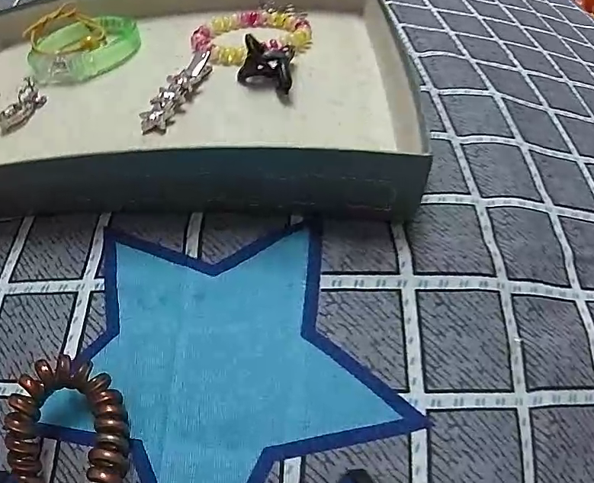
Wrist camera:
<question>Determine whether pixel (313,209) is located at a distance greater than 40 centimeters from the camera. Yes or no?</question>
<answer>no</answer>
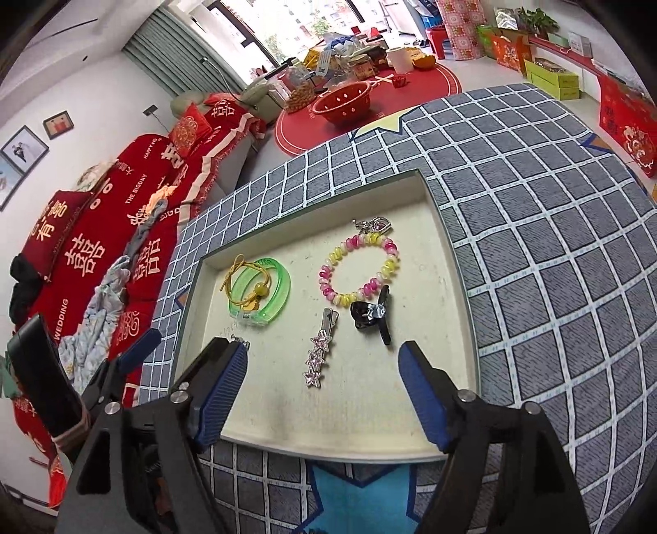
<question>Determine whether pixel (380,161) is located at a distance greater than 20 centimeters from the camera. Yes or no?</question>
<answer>yes</answer>
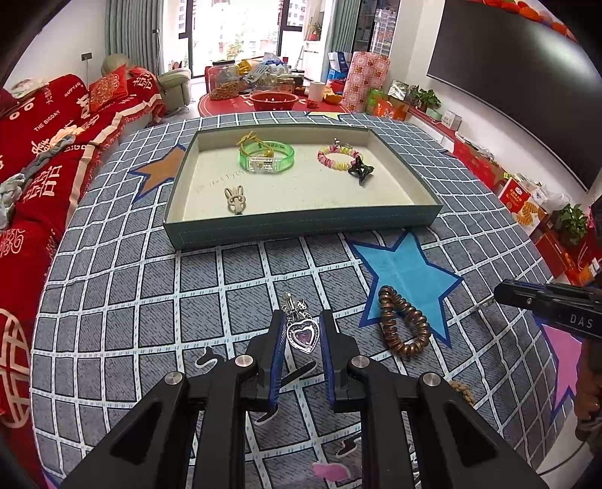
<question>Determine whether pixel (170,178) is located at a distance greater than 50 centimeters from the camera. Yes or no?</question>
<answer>no</answer>
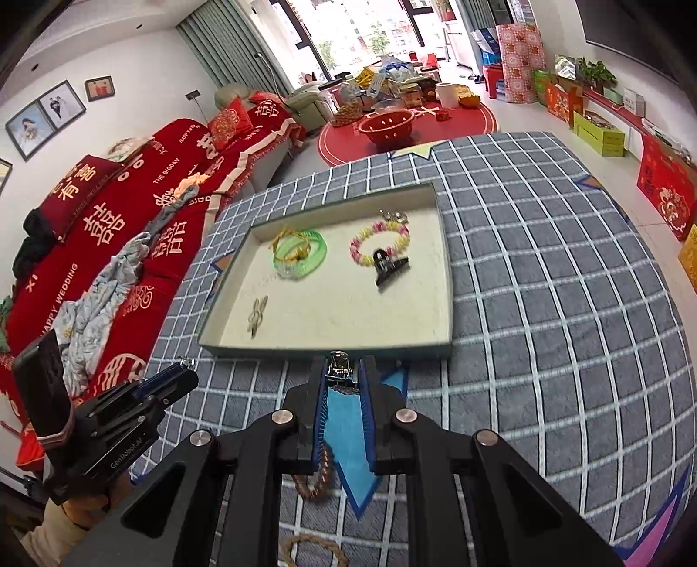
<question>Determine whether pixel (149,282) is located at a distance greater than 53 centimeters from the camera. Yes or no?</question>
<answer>yes</answer>
